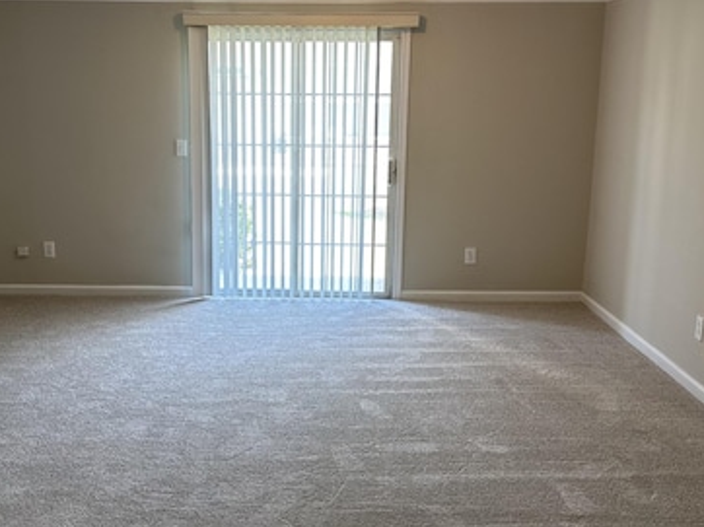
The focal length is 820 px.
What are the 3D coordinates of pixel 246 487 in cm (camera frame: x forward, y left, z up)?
(317, 41, -87)

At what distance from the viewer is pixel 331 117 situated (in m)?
5.84

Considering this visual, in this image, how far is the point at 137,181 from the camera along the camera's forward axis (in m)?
5.89

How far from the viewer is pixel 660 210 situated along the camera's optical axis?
4824mm

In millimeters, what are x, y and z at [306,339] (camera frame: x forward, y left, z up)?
(5109, 289, -473)

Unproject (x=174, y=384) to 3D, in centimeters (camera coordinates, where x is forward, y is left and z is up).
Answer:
(427, 94, -63)

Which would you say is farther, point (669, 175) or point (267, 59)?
point (267, 59)

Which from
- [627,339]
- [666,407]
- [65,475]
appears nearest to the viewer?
[65,475]

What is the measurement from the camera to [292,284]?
6084 millimetres

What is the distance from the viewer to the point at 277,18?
5642mm

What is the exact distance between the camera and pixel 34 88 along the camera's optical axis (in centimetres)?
572

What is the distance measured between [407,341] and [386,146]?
5.06 ft

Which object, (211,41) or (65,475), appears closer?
(65,475)

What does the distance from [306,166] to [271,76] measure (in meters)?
0.67

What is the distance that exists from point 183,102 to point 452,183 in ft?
6.57

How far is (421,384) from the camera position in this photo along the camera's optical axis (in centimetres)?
438

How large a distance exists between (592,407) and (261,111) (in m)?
3.05

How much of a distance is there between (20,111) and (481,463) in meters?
4.16

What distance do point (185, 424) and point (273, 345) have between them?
4.20ft

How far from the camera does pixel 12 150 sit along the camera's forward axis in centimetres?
580

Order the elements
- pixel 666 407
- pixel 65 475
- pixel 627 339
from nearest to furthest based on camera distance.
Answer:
pixel 65 475 < pixel 666 407 < pixel 627 339

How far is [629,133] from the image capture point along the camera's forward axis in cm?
533

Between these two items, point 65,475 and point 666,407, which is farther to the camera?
point 666,407
